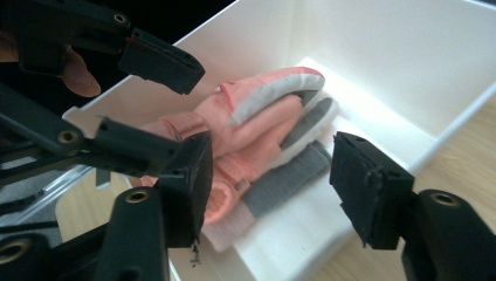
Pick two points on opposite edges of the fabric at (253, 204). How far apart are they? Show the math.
Actual size ≈ 15.8 cm
Edges: (208, 239), (325, 151)
Size in the image = √((325 - 208)² + (239 - 151)²) = 146 px
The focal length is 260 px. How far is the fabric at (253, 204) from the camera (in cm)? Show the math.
Distance = focal length × actual size / size in the image = 260 × 15.8 / 146 = 28.1 cm
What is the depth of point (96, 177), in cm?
35.6
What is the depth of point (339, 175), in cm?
9.8
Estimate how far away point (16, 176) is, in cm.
9.1
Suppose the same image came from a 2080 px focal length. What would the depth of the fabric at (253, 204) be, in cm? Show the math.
Distance = focal length × actual size / size in the image = 2080 × 15.8 / 146 = 225.1 cm
